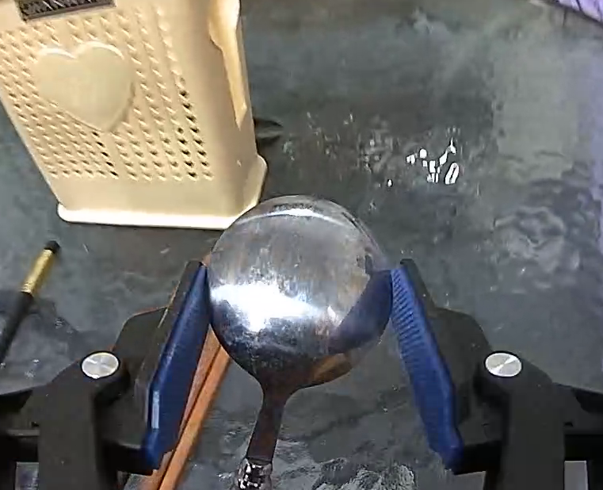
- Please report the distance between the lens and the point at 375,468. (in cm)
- roughly 18.0 cm
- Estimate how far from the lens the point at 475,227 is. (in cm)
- roughly 25.6 cm
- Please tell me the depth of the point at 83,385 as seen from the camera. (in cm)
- roughly 7.3 cm
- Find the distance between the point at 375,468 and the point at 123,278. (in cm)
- roughly 16.5 cm
